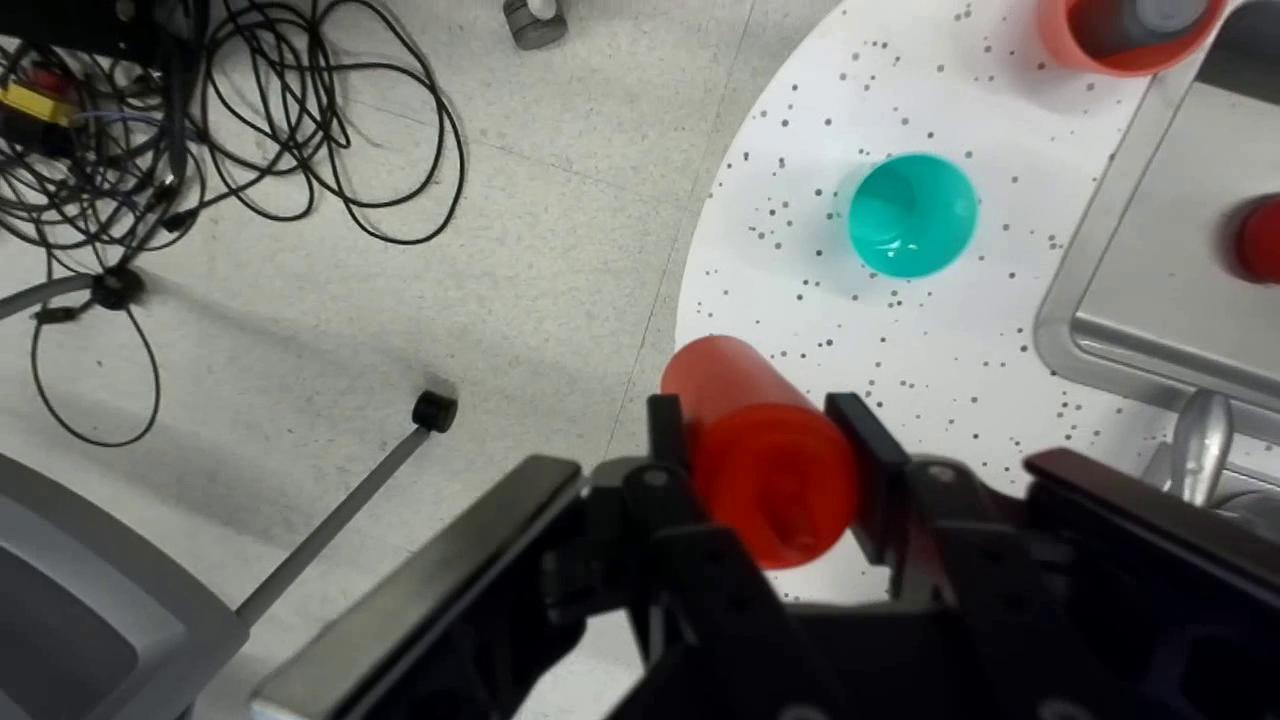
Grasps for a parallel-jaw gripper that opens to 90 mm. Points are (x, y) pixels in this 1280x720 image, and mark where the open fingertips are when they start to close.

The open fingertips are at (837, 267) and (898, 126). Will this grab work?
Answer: Yes

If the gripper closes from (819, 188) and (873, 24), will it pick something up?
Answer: No

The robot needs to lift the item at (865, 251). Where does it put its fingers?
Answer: [[849, 279], [952, 136]]

